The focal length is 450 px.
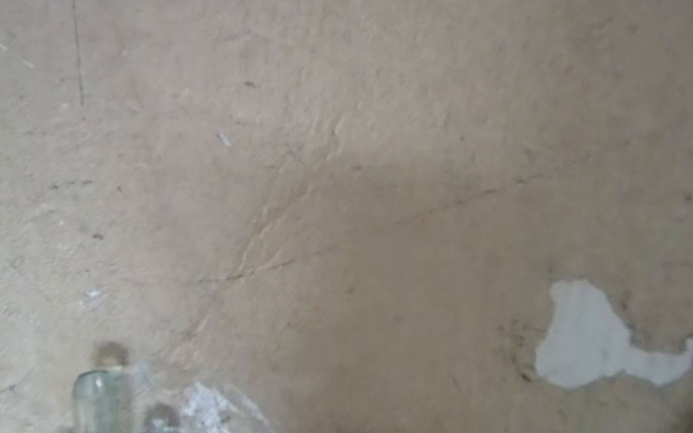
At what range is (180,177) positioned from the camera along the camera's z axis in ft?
0.325

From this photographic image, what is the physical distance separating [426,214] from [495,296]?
0.022m

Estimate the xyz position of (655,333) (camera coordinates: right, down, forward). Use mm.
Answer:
(62, 22, 91)

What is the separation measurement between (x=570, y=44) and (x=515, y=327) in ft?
0.178

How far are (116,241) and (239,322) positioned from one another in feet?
0.109

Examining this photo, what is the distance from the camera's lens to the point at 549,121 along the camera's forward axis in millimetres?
95

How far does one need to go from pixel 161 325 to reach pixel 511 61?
0.301ft

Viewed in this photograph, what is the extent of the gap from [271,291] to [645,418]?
8.1cm

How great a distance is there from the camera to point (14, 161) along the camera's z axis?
10.2cm

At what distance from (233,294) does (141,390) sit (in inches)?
1.20

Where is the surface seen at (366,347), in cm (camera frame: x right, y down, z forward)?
(0.4, 2.7, 9.5)

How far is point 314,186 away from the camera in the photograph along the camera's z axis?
0.097m

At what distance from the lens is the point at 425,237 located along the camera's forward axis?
0.312ft

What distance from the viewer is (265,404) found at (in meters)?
0.095

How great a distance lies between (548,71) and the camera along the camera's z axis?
3.75 inches

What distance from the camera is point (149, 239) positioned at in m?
0.099

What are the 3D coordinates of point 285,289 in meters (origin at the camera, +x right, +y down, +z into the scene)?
(-0.014, 0.015, 0.096)

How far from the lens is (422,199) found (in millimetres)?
96
